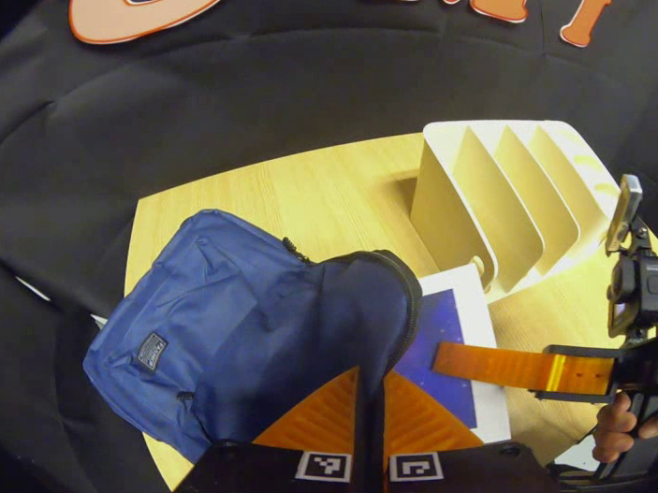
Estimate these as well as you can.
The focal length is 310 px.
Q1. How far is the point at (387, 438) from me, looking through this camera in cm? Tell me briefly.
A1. 7.8 cm from the camera.

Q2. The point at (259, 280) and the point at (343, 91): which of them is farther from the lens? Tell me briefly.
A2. Farther: the point at (343, 91)

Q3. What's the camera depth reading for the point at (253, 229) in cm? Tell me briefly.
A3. The camera is 35.8 cm from the point at (253, 229).

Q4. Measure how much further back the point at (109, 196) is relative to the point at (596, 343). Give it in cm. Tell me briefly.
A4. I'd say 15.9 cm.

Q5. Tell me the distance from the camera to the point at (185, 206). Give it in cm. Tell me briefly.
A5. I'd say 53.4 cm.

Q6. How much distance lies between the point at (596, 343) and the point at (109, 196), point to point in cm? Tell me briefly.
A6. ~95.5 cm

